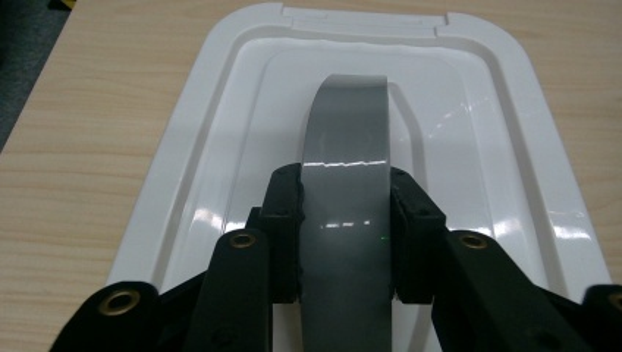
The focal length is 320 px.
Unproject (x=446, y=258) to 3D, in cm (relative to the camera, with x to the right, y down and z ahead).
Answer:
(3.0, 1.8, 7.1)

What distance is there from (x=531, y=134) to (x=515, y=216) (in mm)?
50

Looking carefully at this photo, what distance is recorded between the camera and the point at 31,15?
1.074 m

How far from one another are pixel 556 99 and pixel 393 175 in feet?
0.602

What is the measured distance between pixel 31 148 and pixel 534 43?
342 millimetres

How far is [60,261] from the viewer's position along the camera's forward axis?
0.531 feet

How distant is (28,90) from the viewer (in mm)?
952

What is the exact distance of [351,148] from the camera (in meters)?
0.096

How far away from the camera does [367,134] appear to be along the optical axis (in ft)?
0.322

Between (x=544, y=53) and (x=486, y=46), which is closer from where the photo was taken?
(x=486, y=46)

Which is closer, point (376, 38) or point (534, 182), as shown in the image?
point (534, 182)

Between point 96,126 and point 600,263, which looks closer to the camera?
point 600,263

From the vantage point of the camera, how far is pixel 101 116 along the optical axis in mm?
196

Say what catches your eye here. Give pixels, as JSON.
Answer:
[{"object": "white bin lid", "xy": [222, 132]}]

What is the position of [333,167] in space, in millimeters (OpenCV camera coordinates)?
(7, -2, 93)

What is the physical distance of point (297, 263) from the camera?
82 millimetres

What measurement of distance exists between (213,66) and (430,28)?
0.146 meters

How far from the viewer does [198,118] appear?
0.596 feet
